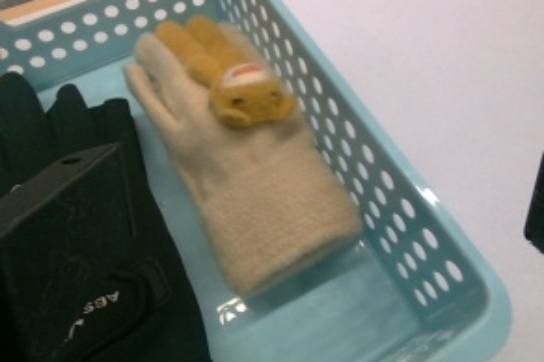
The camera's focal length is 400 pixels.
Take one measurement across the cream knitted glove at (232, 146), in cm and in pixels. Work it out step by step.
True span ≈ 7.3 cm
Endpoints: (181, 173), (298, 113)
Span in the image = √((298 − 181)² + (173 − 113)²) = 131 px
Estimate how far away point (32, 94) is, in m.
0.252
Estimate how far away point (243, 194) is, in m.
0.199
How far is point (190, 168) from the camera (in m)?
0.220
